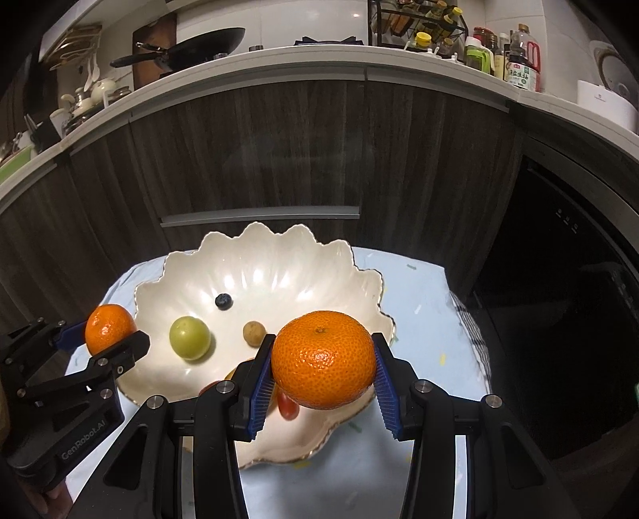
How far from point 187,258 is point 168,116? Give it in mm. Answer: 417
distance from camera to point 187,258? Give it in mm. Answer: 287
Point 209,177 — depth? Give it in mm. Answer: 531
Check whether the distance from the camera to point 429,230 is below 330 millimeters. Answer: No
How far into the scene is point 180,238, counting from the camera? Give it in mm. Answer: 657
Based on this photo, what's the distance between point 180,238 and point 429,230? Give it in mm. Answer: 727
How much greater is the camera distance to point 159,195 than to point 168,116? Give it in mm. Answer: 148
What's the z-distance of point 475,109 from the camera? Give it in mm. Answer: 379
